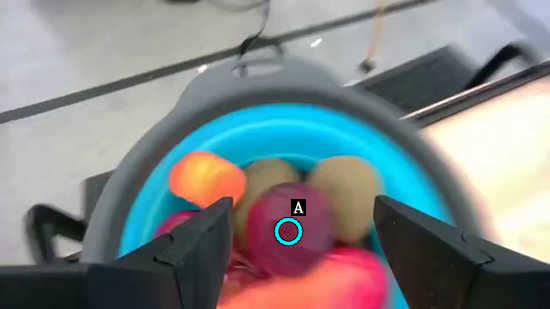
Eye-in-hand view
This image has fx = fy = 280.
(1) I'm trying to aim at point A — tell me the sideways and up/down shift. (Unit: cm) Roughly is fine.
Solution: left 0, then down 2
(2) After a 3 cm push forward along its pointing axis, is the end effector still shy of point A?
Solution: no
